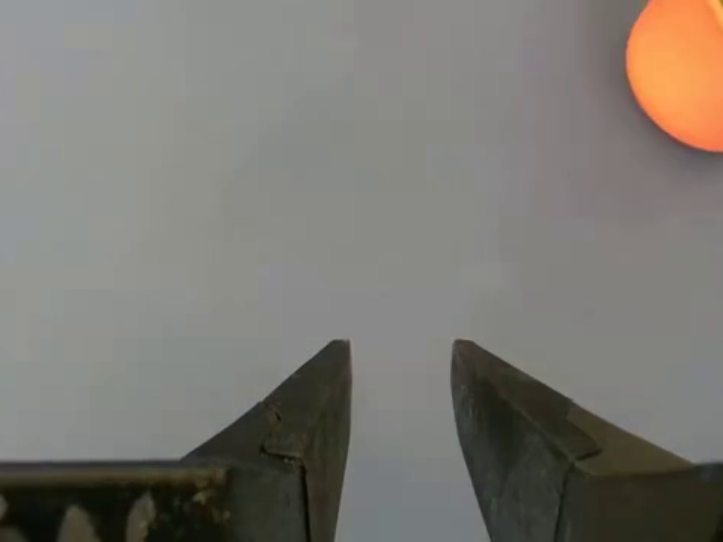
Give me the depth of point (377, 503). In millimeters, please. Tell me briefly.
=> In camera coordinates, point (377, 503) has a depth of 158 millimeters.
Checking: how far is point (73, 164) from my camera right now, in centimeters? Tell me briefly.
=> The depth of point (73, 164) is 16.6 centimeters.
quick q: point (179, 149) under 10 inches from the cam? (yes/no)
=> Yes
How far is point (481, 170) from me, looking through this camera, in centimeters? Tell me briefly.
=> The distance between the lens and point (481, 170) is 18.9 centimeters.
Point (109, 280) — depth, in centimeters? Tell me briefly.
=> From where the picture was taken, point (109, 280) is about 15.9 centimeters away.
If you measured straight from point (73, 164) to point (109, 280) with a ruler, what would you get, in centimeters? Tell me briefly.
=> The straight-line distance between point (73, 164) and point (109, 280) is 4.3 centimeters.
